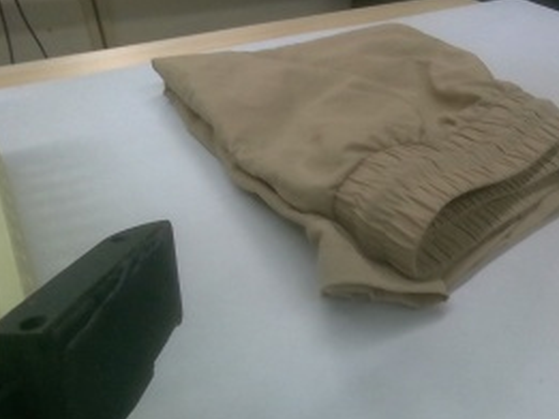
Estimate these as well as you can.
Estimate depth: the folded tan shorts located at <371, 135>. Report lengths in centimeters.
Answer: 22.6 centimeters
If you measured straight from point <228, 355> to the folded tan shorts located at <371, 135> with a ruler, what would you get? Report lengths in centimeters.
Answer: 12.1 centimeters
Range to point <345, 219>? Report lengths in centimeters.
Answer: 20.7 centimeters
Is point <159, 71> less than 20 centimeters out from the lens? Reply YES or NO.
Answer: NO
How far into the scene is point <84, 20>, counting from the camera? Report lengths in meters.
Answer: 1.347 meters
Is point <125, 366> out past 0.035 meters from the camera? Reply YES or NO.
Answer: YES
